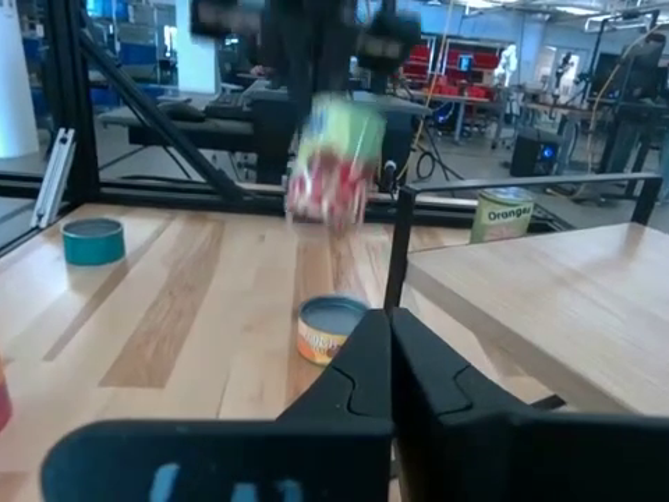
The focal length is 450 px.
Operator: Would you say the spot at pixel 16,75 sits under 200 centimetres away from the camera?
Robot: no
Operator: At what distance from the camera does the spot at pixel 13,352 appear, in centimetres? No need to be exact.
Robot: about 35 centimetres
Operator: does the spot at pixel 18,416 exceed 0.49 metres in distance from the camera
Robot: no
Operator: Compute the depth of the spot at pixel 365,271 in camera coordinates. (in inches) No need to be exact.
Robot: about 21 inches
